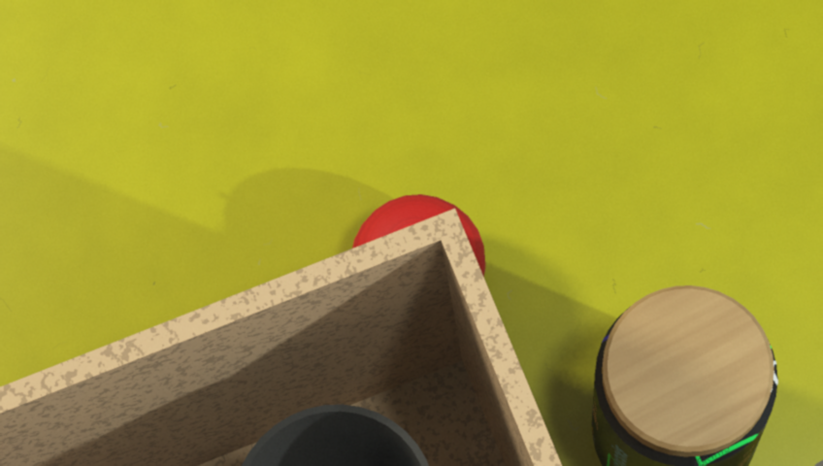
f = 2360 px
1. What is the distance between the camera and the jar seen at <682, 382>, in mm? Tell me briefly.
Looks like 1020 millimeters.
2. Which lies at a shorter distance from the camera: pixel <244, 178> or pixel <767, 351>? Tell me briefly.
Pixel <767, 351> is nearer.
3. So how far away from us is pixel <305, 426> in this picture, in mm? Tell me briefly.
Depth: 1000 millimeters.
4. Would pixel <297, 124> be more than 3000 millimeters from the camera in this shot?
No.
